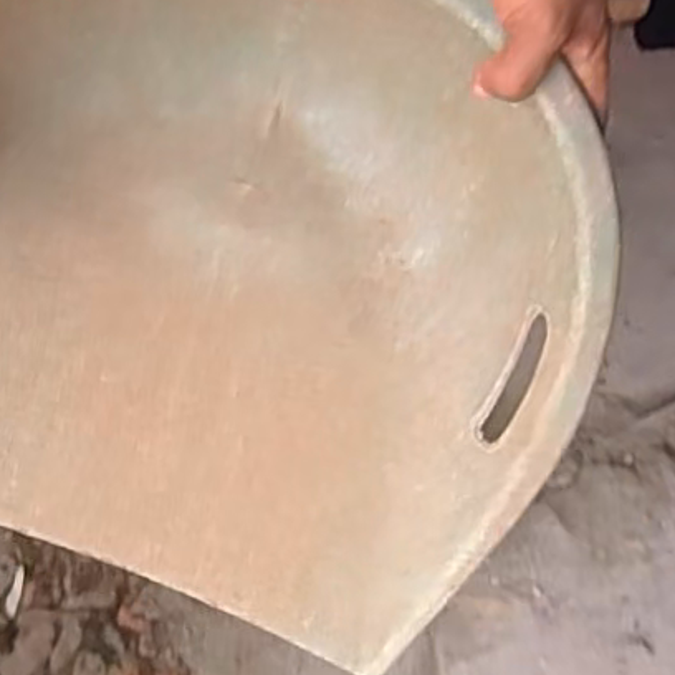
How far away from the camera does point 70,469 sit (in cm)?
60.1

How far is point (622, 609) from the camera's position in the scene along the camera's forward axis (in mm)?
1009

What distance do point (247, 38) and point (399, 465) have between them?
27.9 cm

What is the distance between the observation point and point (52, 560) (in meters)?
0.946

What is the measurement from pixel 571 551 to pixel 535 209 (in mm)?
593

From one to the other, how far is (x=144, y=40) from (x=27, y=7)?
0.082 meters

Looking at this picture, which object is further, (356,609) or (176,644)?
(176,644)

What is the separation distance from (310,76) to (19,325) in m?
0.247

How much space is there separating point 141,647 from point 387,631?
441 millimetres

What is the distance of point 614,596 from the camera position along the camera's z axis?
3.329ft

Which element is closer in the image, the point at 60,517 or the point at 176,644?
the point at 60,517

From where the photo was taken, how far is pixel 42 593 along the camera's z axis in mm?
917

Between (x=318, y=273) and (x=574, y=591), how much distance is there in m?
0.560

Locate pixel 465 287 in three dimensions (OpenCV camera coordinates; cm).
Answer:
(7.5, -3.1, 58.2)

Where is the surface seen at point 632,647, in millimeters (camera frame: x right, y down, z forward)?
(284, 303, 994)

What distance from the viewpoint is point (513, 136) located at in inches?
20.21

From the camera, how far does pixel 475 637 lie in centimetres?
97.2

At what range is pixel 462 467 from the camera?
0.570 m

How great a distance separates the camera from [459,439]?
574 mm

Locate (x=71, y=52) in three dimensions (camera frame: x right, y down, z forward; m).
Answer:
(-0.164, -0.176, 0.554)
